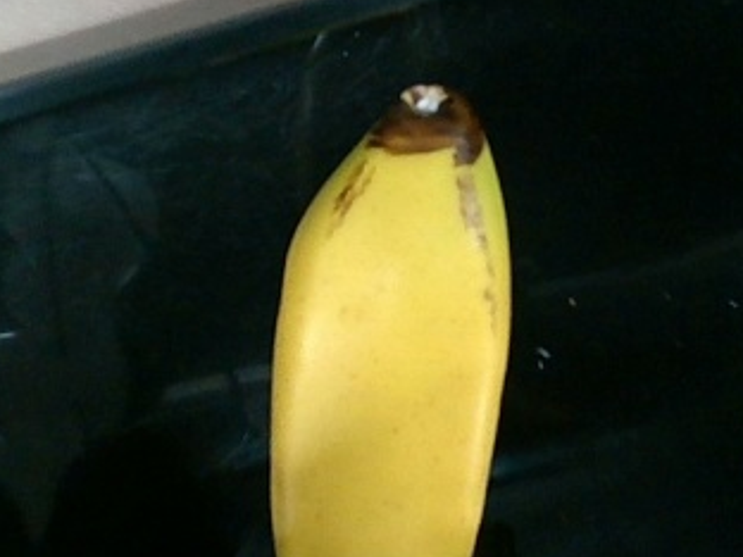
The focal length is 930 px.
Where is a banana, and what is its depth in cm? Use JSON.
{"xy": [394, 296], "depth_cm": 13.5}
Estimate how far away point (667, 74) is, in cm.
20.8
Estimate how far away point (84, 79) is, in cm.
16.5
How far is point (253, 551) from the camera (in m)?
0.15
